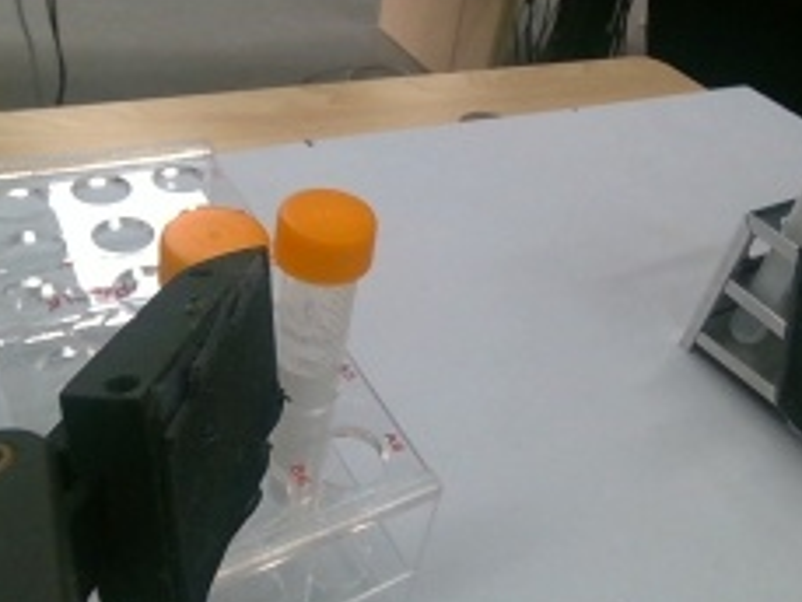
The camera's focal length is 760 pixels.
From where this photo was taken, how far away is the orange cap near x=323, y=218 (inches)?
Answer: Close to 6.2in.
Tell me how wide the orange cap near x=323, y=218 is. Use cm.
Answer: 1.9cm, roughly.
